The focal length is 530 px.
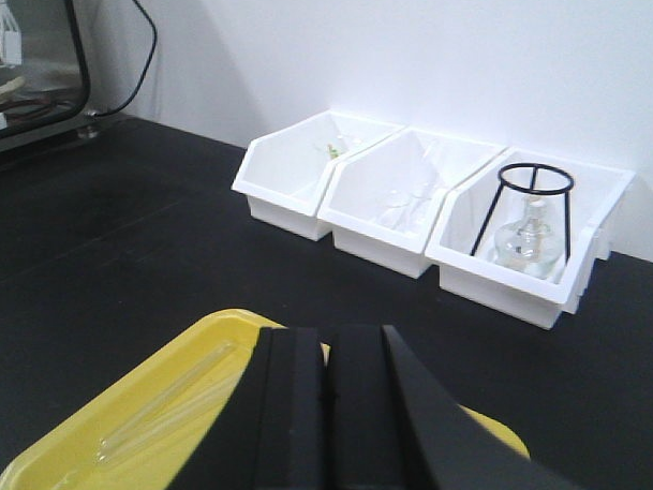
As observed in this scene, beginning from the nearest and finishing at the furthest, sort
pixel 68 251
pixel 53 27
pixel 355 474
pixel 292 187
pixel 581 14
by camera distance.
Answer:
1. pixel 355 474
2. pixel 581 14
3. pixel 68 251
4. pixel 292 187
5. pixel 53 27

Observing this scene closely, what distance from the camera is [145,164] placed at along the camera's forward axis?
1004mm

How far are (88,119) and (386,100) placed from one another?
66.1 centimetres

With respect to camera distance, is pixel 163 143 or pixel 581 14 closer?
pixel 581 14

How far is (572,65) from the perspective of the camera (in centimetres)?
64.0

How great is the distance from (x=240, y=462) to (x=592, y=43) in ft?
2.248

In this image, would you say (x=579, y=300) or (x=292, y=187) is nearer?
(x=579, y=300)

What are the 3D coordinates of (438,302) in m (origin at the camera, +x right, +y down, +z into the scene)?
(0.129, 0.067, 0.617)

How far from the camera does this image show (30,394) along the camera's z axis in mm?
514

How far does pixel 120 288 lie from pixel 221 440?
0.623m

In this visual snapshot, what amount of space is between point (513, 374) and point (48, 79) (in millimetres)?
994

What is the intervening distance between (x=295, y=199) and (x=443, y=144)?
9.59 inches

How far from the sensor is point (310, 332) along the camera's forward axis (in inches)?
4.48

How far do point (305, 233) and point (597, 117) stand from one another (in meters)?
0.400

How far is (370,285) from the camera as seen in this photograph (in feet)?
2.131

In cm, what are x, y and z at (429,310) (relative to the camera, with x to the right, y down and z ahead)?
(11.7, 7.4, 60.6)

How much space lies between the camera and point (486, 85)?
715mm

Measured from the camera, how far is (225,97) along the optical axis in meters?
1.035

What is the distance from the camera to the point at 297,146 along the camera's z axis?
837 mm

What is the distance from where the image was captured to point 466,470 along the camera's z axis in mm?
69

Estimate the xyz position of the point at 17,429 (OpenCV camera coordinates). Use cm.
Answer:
(-27.3, 16.3, 47.7)

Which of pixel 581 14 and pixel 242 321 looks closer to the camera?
pixel 242 321

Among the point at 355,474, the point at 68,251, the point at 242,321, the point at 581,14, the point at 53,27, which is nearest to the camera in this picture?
the point at 355,474
